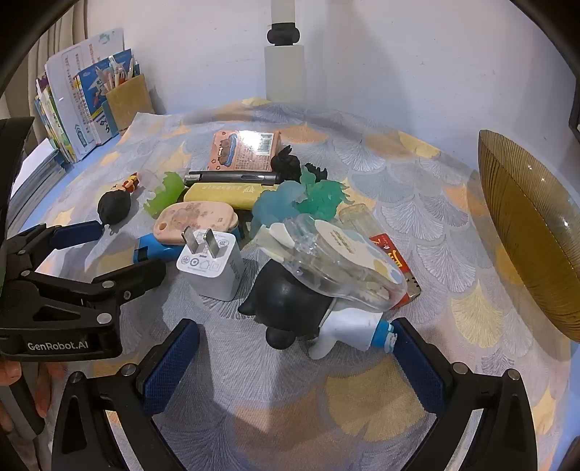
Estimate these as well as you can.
### From the white lamp post @ (285, 69), how far is the surface at (290, 376)? [cm]
32.6 centimetres

### From the white charger plug @ (210, 265), how far is the pink oval case @ (196, 217)? [cm]
4.0 centimetres

### From the black-haired figurine @ (114, 205), how far is the black-headed doll @ (290, 301)? [cm]
17.1 centimetres

### From the surface at (417, 372), how far is the surface at (171, 288)? [cm]
13.9 centimetres

